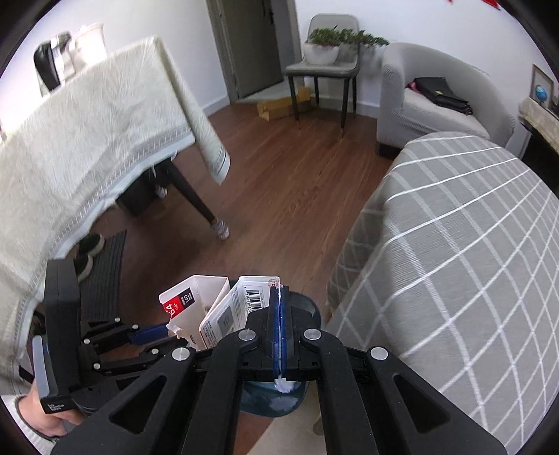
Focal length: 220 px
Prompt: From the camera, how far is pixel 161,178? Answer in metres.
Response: 1.014 metres

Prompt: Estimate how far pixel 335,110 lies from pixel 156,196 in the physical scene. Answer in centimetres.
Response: 142.5 centimetres

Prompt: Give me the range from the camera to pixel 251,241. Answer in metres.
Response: 0.796 metres

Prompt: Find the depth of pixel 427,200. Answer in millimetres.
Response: 141 millimetres

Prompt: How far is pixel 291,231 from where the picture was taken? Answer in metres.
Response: 0.800 metres

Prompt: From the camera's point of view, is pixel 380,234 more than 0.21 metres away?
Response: no

